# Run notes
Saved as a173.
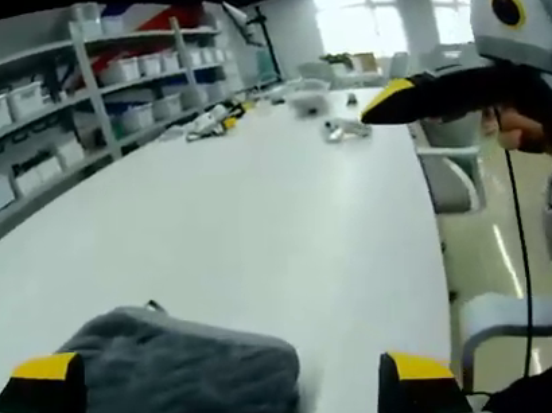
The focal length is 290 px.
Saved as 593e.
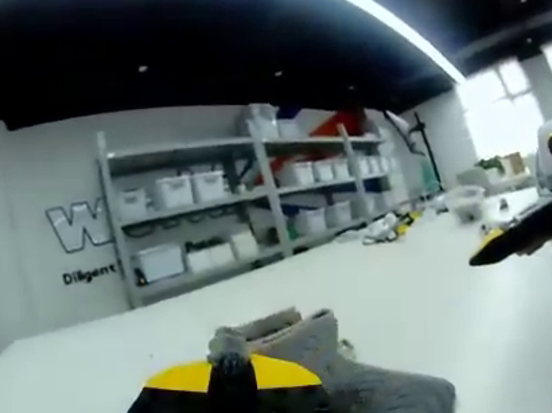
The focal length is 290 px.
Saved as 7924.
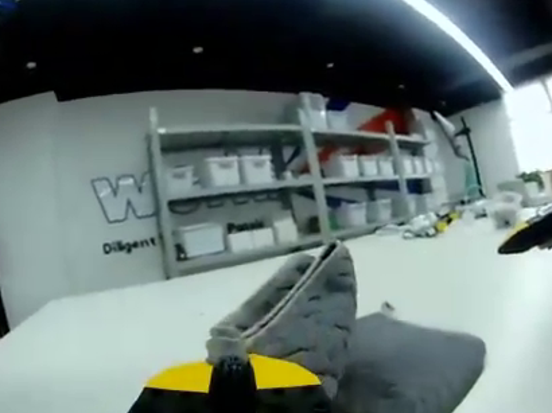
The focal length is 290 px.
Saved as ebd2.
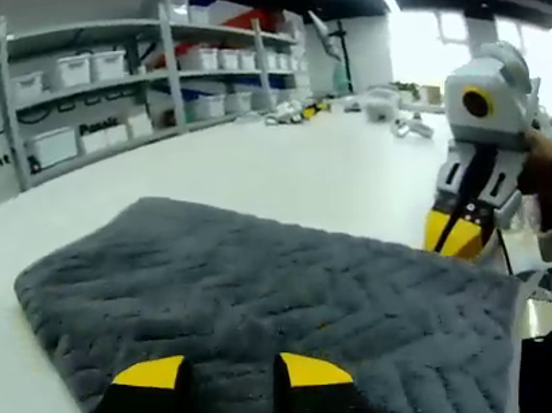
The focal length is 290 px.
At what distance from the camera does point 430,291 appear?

12.9 centimeters

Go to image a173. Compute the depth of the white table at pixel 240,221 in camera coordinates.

41.8 centimeters

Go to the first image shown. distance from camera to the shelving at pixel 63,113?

223.8 centimeters

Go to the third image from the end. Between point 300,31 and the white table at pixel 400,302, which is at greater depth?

point 300,31

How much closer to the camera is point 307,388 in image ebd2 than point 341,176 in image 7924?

313.8 centimeters

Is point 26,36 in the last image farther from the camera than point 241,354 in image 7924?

yep

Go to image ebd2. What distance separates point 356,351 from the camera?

11.0 centimeters

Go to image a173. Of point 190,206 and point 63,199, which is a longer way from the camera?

point 63,199

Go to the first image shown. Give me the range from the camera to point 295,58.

513.0 centimeters

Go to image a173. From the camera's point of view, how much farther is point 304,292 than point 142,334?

7.5 centimeters

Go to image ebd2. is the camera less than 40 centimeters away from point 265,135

nope

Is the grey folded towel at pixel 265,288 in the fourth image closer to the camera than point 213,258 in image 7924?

yep

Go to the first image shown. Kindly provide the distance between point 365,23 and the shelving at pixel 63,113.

506.0 centimeters

